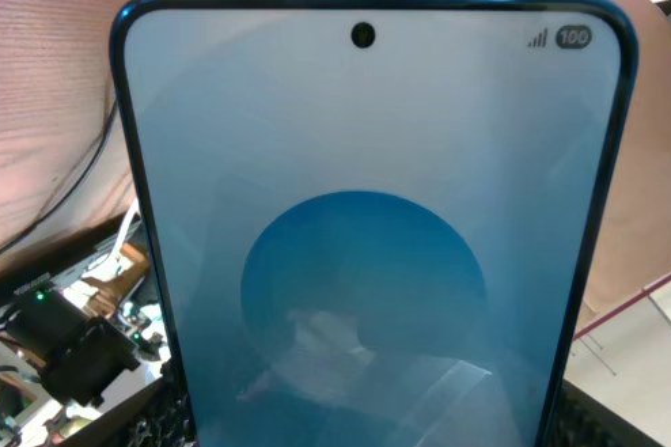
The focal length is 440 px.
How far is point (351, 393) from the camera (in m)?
0.09
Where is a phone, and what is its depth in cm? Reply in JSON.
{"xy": [372, 144], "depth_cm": 7.0}
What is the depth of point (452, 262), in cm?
7.8
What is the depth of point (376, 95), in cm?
6.7
